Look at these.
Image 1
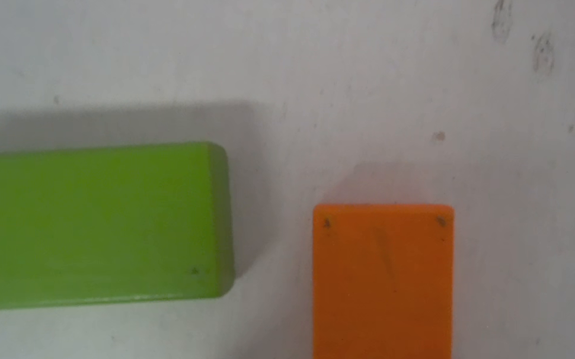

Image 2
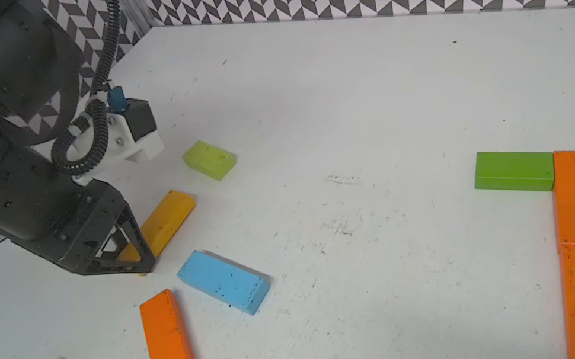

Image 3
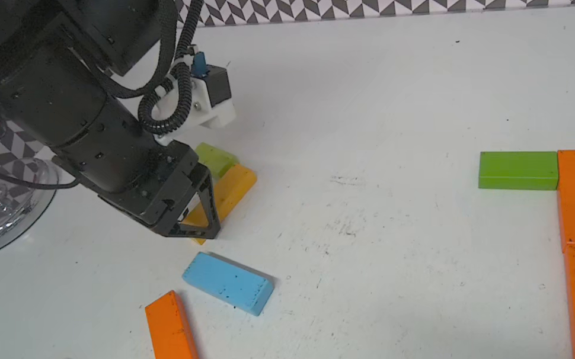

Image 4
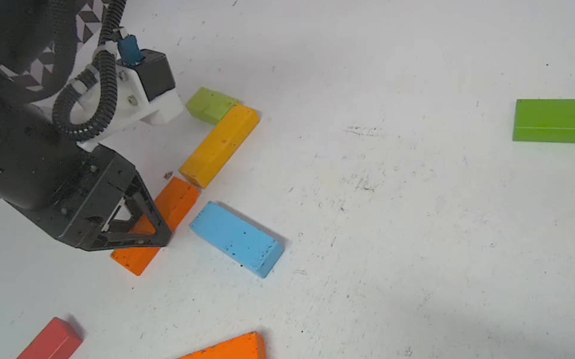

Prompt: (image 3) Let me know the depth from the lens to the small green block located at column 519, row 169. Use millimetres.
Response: 319

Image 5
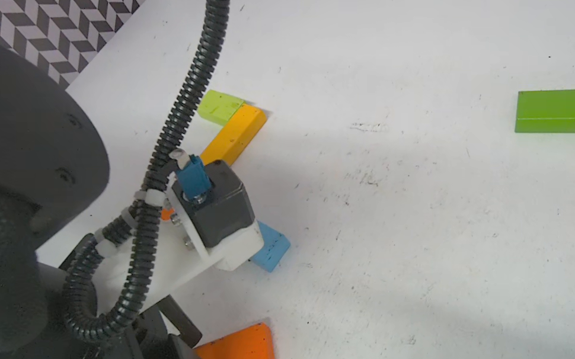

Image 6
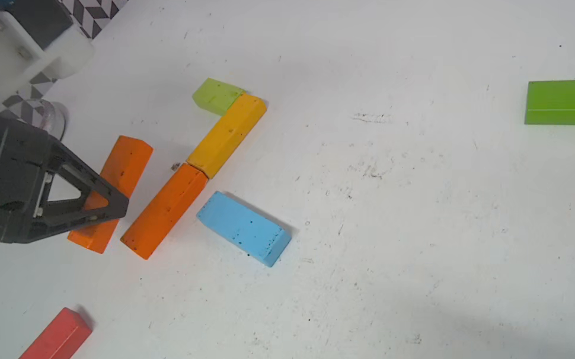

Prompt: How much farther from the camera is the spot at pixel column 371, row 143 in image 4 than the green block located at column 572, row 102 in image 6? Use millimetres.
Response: 73

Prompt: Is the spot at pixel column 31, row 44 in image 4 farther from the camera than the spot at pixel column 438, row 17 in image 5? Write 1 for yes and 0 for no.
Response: 0

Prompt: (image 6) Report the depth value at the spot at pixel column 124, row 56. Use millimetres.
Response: 590

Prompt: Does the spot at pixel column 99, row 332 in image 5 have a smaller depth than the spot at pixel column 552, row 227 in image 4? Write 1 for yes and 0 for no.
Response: 1

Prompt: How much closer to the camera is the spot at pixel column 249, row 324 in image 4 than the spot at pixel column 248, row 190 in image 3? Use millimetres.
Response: 138

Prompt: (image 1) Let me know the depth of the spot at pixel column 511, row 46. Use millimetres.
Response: 93

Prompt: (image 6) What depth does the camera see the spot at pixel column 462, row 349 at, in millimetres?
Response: 222

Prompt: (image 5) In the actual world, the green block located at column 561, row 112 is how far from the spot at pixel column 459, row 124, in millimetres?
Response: 72

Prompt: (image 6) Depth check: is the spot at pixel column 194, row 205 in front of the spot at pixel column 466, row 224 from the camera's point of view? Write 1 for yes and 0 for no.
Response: 0

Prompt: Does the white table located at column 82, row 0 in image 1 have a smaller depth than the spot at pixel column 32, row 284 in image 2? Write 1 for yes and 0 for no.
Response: 1

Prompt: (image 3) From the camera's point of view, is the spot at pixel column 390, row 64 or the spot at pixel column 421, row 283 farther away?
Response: spot at pixel column 390, row 64

